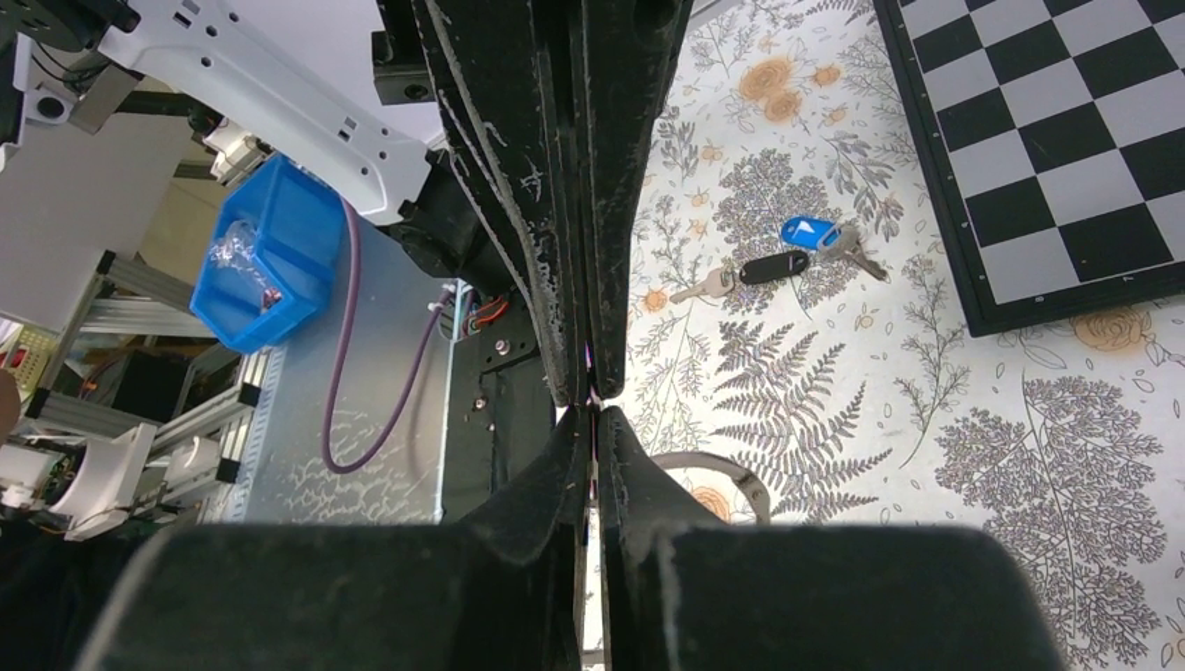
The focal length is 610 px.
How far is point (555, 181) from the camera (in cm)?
11.5
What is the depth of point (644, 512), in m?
0.08
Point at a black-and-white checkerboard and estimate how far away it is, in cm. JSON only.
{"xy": [1043, 94], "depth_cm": 34.3}
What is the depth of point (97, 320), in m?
2.17
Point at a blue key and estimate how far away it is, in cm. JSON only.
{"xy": [808, 231], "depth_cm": 42.0}
